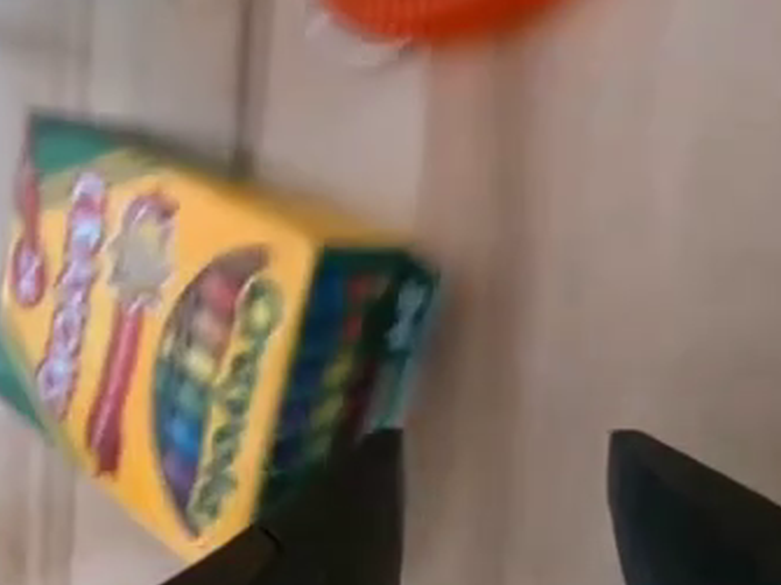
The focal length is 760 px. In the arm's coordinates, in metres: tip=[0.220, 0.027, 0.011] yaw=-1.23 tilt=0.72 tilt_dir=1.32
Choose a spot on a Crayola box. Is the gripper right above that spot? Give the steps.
Crayola box: at (210, 315)
Where the gripper would land: (583, 453)
Gap right in the image ≈ -0.060 m
Gap up in the image ≈ 0.025 m
Image right, in the arm's axes = (cos(yaw), sin(yaw)) = (cos(-1.23), sin(-1.23)) = (0.334, -0.942)
Image up, in the arm's axes = (-sin(yaw), cos(yaw)) = (0.942, 0.334)
Move = gap right * image right + gap up * image up = -0.060 * (0.334, -0.942) + 0.025 * (0.942, 0.334) = (0.004, 0.065) m
Target = tip + move = (0.220, 0.027) + (0.004, 0.065) = (0.224, 0.092) m
Distance to move = sqrt(0.004^2 + 0.065^2) = 0.065 m
Lined up (within 0.02 m)? 0.065 >= 0.02, so no
